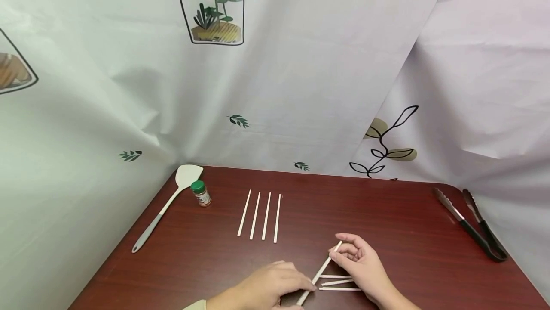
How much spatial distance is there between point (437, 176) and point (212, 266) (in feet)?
2.381

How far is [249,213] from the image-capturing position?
1.937ft

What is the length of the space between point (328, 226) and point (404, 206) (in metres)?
0.267

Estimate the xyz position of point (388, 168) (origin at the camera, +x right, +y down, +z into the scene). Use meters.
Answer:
(0.371, 0.050, 0.670)

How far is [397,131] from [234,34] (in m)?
0.483

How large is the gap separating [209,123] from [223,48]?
240mm

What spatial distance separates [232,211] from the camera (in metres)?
0.595

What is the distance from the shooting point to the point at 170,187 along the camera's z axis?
2.173 feet

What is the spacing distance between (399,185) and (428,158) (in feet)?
0.494

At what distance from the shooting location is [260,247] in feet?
1.680

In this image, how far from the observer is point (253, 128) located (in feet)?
1.903

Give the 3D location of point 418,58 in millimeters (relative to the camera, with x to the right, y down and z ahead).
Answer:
(282, -216, 400)

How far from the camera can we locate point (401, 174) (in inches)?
26.69

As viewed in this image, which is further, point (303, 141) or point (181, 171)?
point (181, 171)

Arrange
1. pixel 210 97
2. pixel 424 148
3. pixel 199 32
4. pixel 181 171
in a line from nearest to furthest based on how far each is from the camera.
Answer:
1. pixel 199 32
2. pixel 210 97
3. pixel 424 148
4. pixel 181 171

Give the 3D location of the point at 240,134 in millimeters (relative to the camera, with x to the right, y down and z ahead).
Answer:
(-117, -70, 602)

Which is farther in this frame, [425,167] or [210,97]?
[425,167]

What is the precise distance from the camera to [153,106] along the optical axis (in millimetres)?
515

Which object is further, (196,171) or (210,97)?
(196,171)

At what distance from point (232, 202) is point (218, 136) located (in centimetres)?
23.4

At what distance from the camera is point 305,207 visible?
616 mm

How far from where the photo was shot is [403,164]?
2.104 feet

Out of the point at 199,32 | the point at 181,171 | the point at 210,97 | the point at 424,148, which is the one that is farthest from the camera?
the point at 181,171
